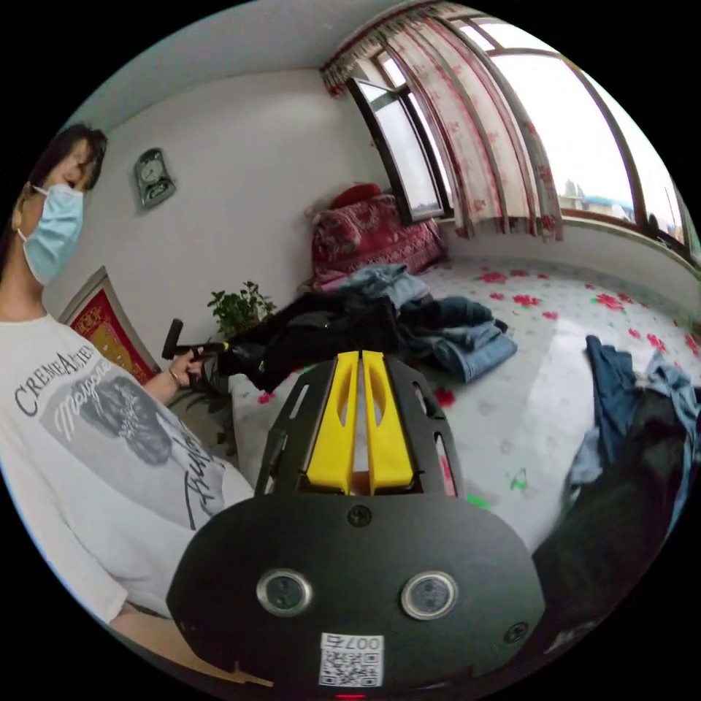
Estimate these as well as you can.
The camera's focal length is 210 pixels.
the spot at (x=269, y=212) depth from viewpoint - 1.3m
Euclidean distance the spot at (x=376, y=198) to the spot at (x=269, y=212) - 0.8m
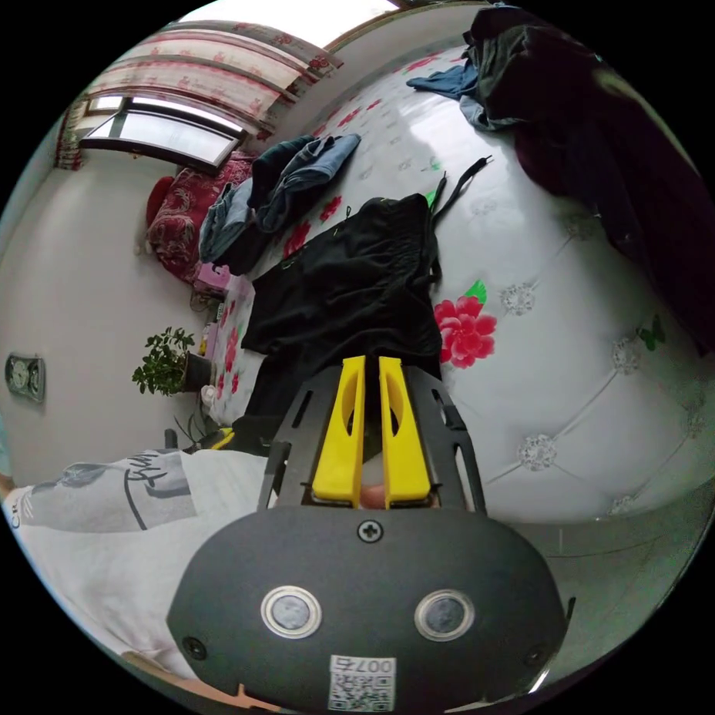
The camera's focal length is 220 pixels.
the spot at (x=220, y=262) depth from viewpoint - 0.8m
Euclidean distance the spot at (x=515, y=313) to the spot at (x=267, y=315) - 0.5m
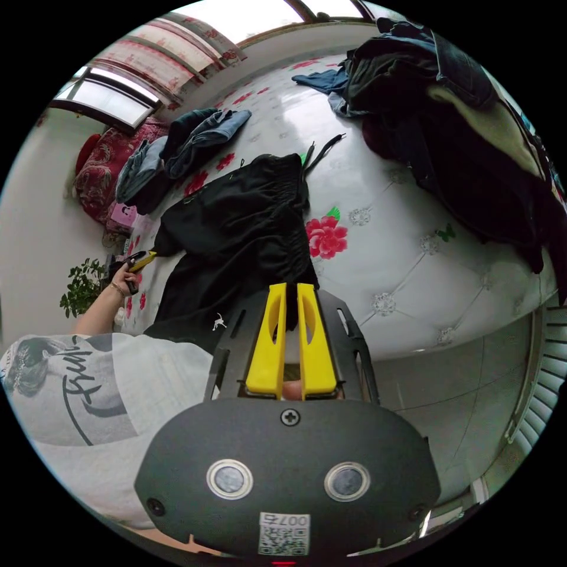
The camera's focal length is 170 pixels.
the spot at (x=202, y=324) depth from viewpoint - 0.3m
Euclidean distance the spot at (x=322, y=179) to the spot at (x=192, y=200) - 0.4m
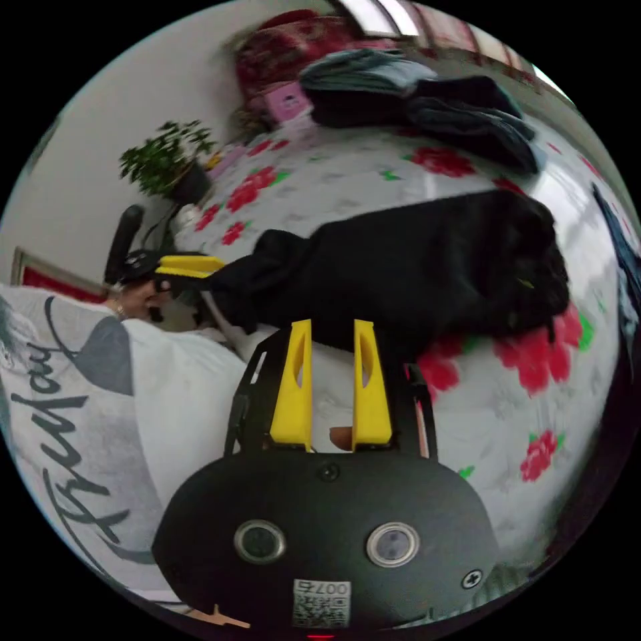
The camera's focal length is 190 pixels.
the spot at (x=312, y=186) depth from viewpoint - 0.4m
Euclidean distance the spot at (x=312, y=186) to the spot at (x=245, y=203) - 0.2m
